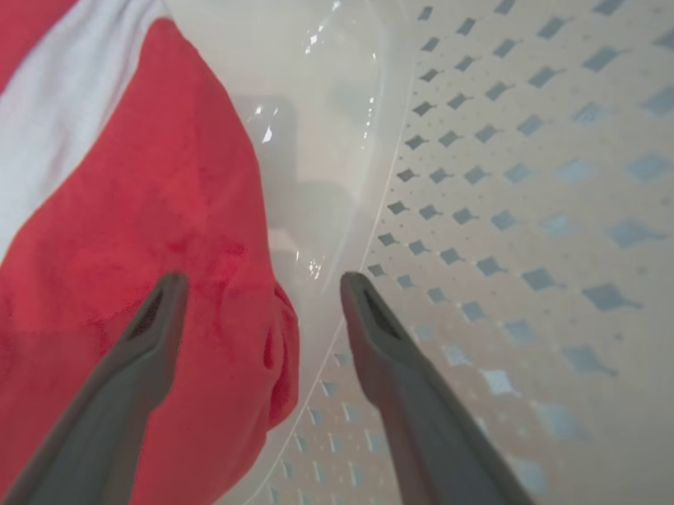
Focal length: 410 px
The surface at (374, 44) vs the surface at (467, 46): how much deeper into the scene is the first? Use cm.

3.9

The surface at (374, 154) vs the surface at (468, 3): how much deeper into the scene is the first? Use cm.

4.2

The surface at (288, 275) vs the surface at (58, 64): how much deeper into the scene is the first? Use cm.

5.2

